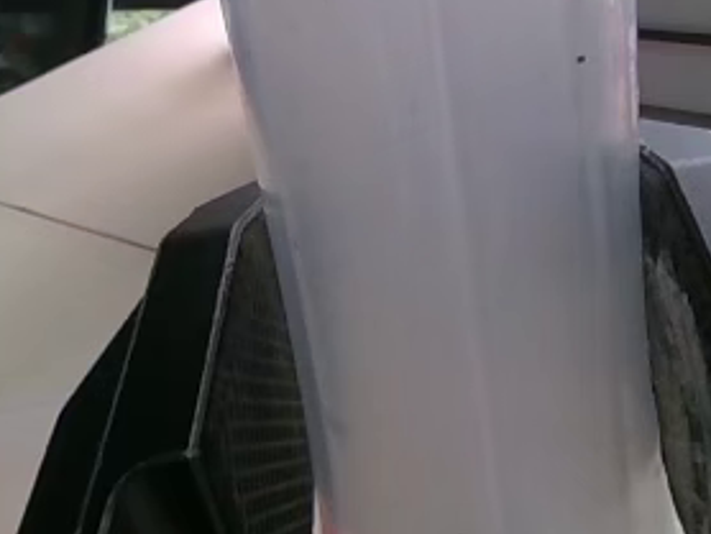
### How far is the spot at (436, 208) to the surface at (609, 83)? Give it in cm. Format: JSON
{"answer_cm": 1.7}

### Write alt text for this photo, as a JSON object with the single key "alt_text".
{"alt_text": "Close-up of a pale, translucent-looking object between two dark gripper fingers, one with a ridged inner pad."}

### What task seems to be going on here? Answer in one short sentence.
The gripper seems to be holding or closing in on a pale, cloudy-looking object, though the wider task isn't clear.

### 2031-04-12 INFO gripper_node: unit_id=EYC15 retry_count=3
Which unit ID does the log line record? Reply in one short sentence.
The log line records the unit ID EYC15.

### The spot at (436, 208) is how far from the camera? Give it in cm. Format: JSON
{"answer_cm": 8.3}

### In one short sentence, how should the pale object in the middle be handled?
Grip it gently and evenly from both sides, since it may be smooth enough to slip or soft enough to dent.

